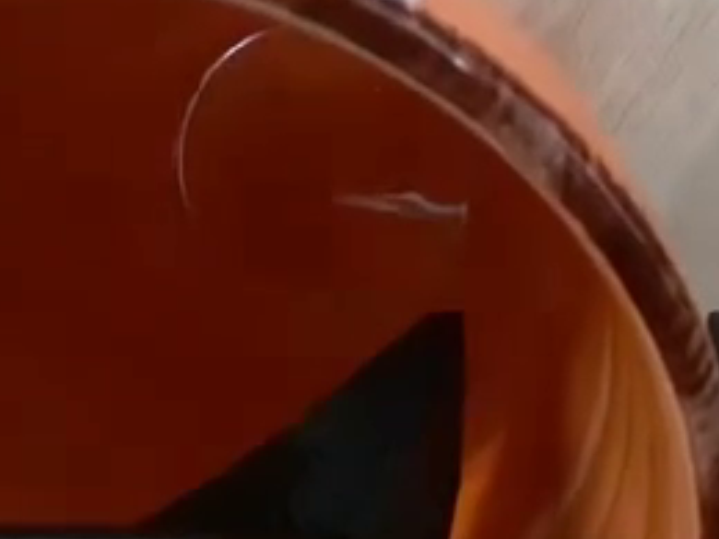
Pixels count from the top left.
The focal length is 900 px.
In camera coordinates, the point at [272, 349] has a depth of 14.6 centimetres.
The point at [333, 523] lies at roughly 6.2 centimetres from the camera.
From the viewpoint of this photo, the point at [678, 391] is 7.4 centimetres away.
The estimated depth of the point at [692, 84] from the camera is 14.2 centimetres.
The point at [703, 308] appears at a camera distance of 15.7 centimetres.
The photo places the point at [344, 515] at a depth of 6.4 centimetres.
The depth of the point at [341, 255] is 14.2 centimetres.
